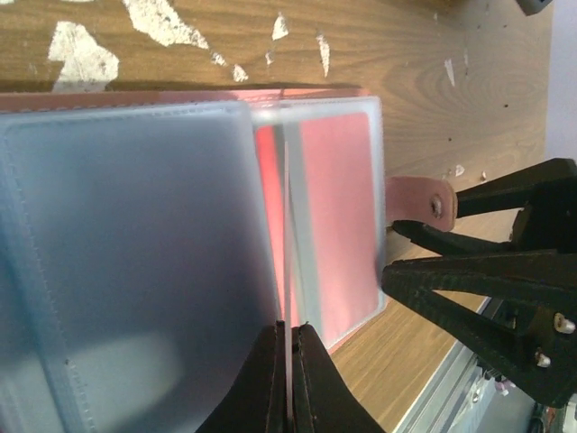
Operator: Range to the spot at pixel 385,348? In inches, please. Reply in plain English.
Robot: The estimated depth of the spot at pixel 385,348 from the camera is 7.7 in.
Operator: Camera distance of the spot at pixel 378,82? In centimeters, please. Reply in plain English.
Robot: The camera sees the spot at pixel 378,82 at a depth of 16.5 cm.
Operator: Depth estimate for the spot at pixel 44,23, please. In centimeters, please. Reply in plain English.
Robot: The estimated depth of the spot at pixel 44,23 from the camera is 7.0 cm.
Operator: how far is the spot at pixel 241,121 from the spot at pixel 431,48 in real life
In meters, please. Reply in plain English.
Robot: Straight-line distance, the spot at pixel 431,48 to the spot at pixel 241,121: 0.168 m.
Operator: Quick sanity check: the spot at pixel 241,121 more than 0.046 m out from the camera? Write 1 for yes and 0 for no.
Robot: 1
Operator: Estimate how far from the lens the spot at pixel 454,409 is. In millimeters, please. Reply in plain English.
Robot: From the viewpoint of this photo, the spot at pixel 454,409 is 303 mm away.
